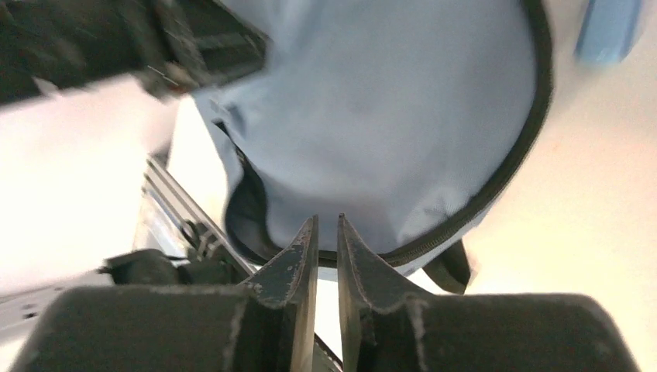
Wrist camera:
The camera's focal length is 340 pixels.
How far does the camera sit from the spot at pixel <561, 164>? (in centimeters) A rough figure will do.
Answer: ~23 cm
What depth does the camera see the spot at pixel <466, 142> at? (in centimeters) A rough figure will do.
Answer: ~20 cm
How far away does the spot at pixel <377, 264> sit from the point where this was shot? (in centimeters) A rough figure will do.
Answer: ~9 cm
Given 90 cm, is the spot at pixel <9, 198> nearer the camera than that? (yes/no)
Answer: Yes
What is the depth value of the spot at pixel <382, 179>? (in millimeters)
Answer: ~265 mm
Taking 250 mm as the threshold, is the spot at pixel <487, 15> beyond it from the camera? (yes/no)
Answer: No
